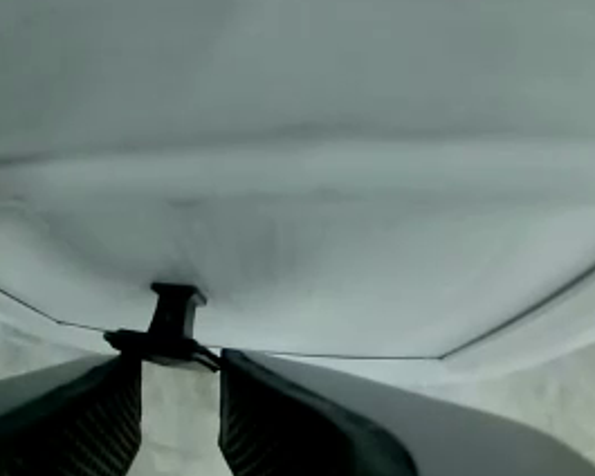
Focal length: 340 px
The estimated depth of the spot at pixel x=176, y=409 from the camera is 21 in.
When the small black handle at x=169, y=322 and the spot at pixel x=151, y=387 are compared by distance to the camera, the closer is the small black handle at x=169, y=322.
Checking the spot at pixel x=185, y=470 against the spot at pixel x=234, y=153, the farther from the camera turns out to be the spot at pixel x=185, y=470.
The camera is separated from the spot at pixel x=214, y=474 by 20 in.
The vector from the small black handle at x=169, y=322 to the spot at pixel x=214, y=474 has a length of 22 in.
